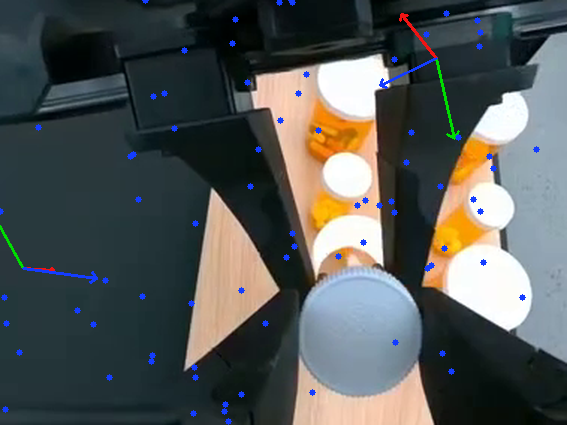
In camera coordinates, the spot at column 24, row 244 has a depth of 33 centimeters.
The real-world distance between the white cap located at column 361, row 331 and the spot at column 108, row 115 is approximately 33 centimeters.
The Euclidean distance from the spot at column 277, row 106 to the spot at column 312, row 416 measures 20 centimeters.
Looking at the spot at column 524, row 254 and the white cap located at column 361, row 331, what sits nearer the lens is the white cap located at column 361, row 331.
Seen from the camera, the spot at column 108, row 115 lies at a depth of 37 centimeters.
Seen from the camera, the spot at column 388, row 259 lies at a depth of 14 centimeters.
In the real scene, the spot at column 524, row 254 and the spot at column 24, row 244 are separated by 130 centimeters, point to point.
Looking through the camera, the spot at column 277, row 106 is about 34 centimeters away.
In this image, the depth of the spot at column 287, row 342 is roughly 8 centimeters.
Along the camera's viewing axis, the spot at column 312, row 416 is 27 centimeters out.
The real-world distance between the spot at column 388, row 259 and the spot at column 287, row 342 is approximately 7 centimeters.
